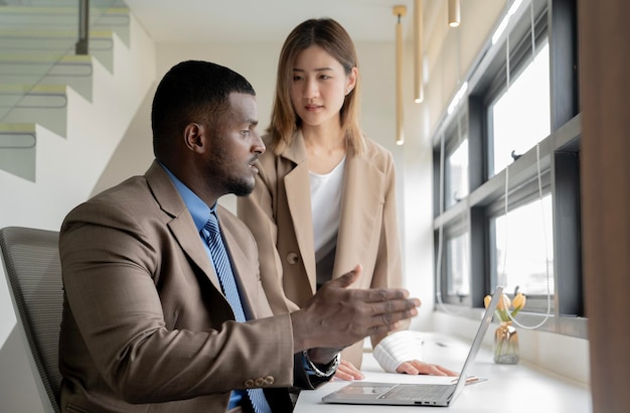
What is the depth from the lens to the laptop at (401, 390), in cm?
132.9
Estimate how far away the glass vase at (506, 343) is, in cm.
229.6
